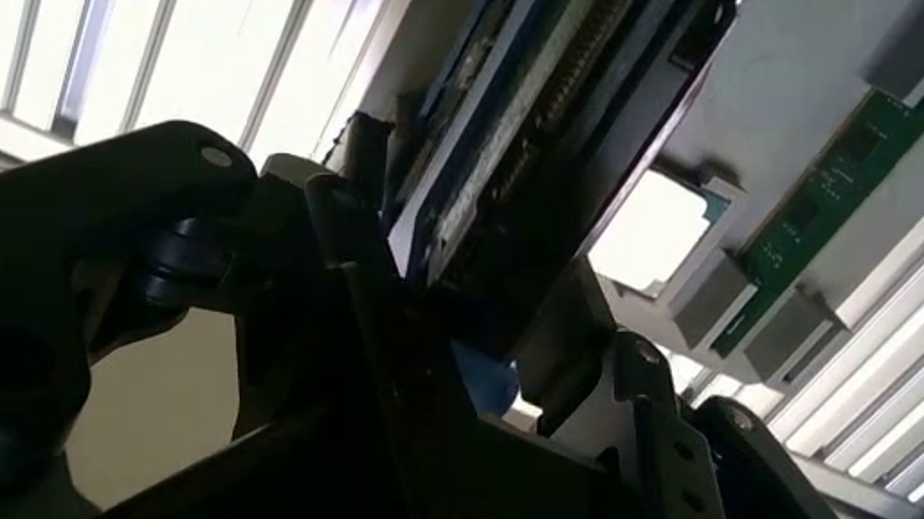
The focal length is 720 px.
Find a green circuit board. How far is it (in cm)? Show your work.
Pixel: (888, 127)
Endpoints: (817, 161), (862, 200)
Size in pixels = sqrt((862 - 817)**2 + (200 - 161)**2) = 60 px
True size ~ 2.0 cm
Distance from the camera = focal length * true size / size in pixels = 720 * 2.0 / 60 = 24.0 cm
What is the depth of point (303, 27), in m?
0.24
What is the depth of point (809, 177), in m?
0.25
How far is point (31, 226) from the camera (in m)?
0.08
